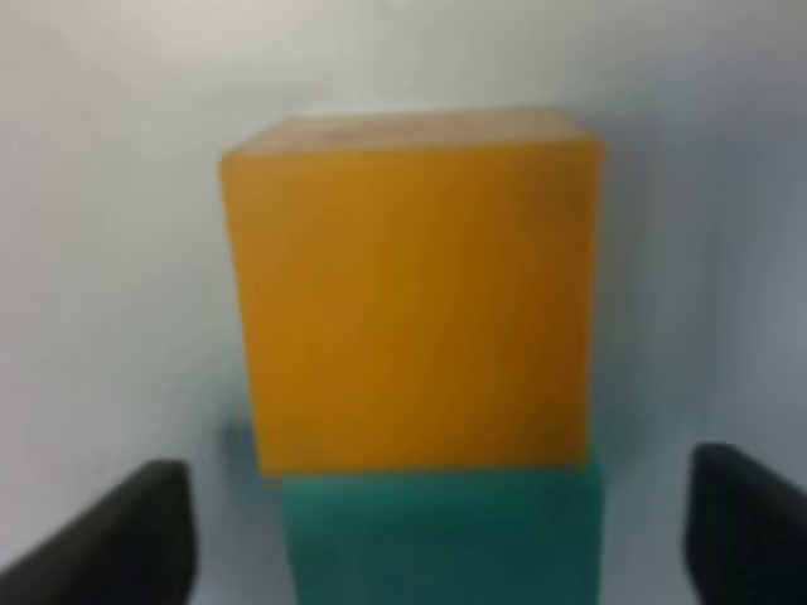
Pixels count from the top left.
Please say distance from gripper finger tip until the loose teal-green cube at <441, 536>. About 20 millimetres.
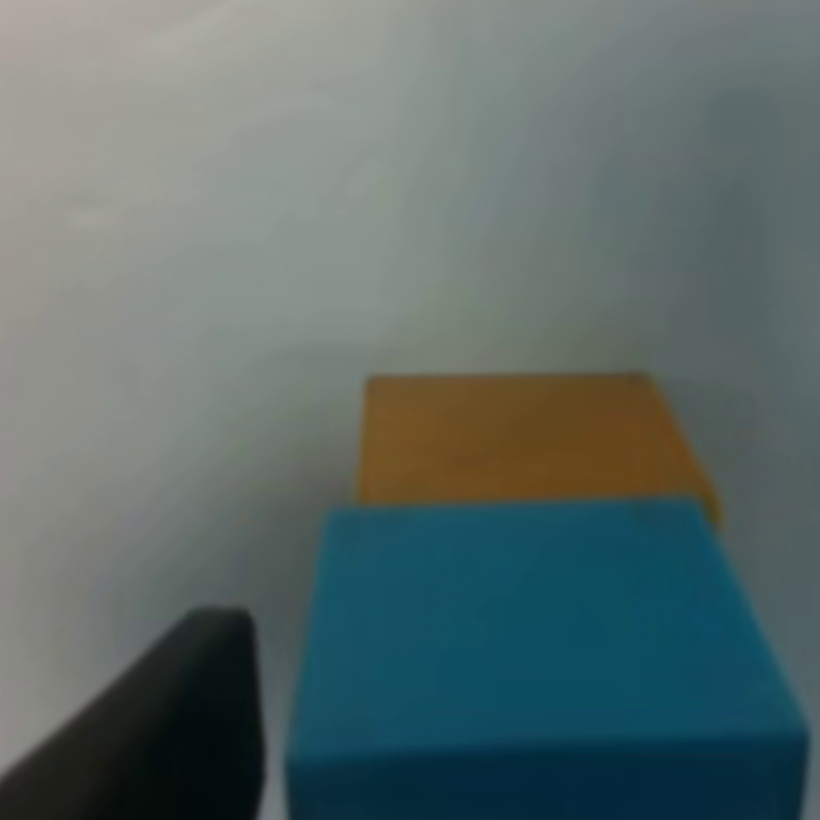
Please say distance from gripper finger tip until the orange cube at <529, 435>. About 43 millimetres.
